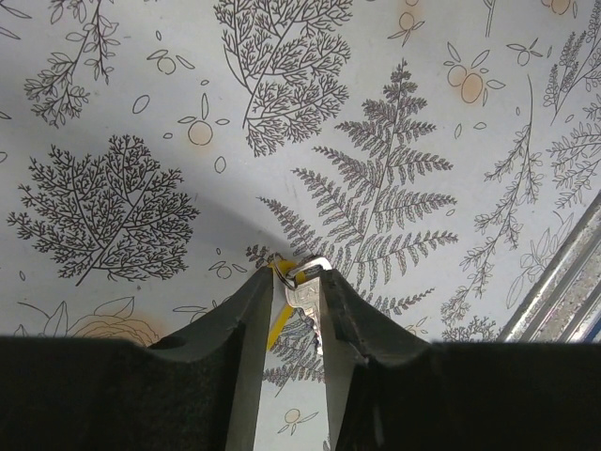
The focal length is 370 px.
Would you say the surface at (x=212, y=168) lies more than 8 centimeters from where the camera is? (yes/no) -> Yes
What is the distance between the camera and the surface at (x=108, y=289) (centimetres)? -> The surface at (x=108, y=289) sits about 14.4 centimeters away.
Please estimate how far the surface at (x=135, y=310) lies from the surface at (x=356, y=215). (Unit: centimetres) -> Straight line: 10.2 centimeters.
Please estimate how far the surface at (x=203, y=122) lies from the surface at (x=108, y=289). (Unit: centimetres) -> roughly 7.6 centimeters
